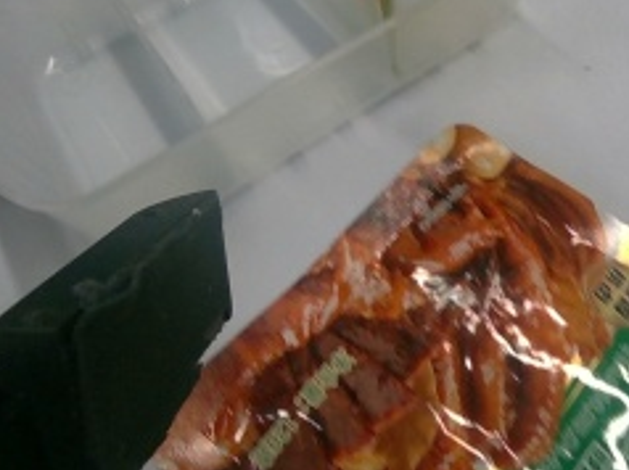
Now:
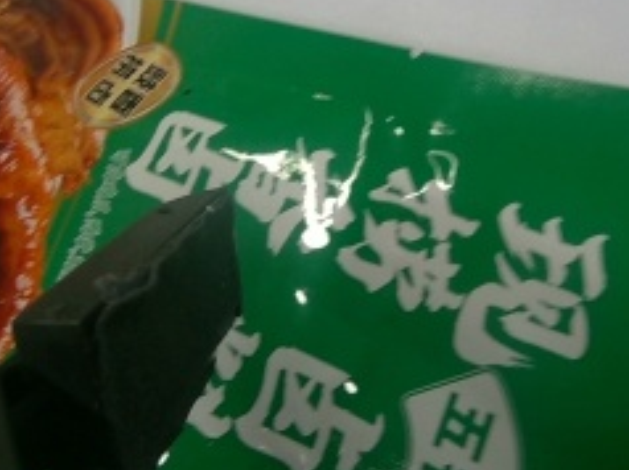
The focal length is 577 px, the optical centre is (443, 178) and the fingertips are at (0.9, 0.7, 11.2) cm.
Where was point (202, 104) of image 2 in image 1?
out of view
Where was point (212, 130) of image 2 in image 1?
out of view
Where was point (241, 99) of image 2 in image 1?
out of view
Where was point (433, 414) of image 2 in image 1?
out of view
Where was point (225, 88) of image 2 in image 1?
out of view
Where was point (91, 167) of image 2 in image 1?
[603, 348]
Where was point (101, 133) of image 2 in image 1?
[610, 326]
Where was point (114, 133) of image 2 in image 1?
[620, 330]
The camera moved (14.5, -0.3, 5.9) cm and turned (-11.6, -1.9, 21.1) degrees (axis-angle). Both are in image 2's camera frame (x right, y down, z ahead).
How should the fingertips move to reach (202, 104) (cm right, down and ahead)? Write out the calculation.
In image 1: out of view, so can't triangulate
Estimated depth ≈ 12.9 cm
Right of the camera = (x − centre x) × depth ÷ focal length = (202 − 443) × 12.9 ÷ 577 = -5.4 cm
Down from the camera = (y − centre y) × depth ÷ focal length = (104 − 178) × 12.9 ÷ 577 = -1.7 cm
From the fingertips = (right, down, depth) − fingertips = (-5.4, -1.7, 12.9) − (0.9, 0.7, 11.2) = (-6.3, -2.4, 1.7) cm
Would the fingertips close on that exact spot? no
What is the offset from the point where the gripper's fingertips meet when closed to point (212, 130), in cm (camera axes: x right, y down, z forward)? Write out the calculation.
In image 1: out of view, so can't triangulate
Estimated depth ≈ 12.5 cm
Right of the camera = (x − centre x) × depth ÷ focal length = (212 − 443) × 12.5 ÷ 577 = -5.0 cm
Down from the camera = (y − centre y) × depth ÷ focal length = (130 − 178) × 12.5 ÷ 577 = -1.0 cm
From the fingertips = (right, down, depth) − fingertips = (-5.0, -1.0, 12.5) − (0.9, 0.7, 11.2) = (-5.9, -1.7, 1.3) cm
Would the fingertips close on that exact spot? no
